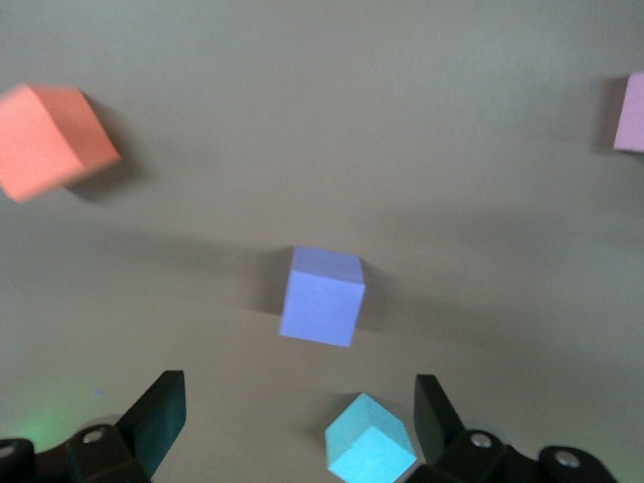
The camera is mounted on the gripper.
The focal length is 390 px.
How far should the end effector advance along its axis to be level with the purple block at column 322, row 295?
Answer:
15 cm.
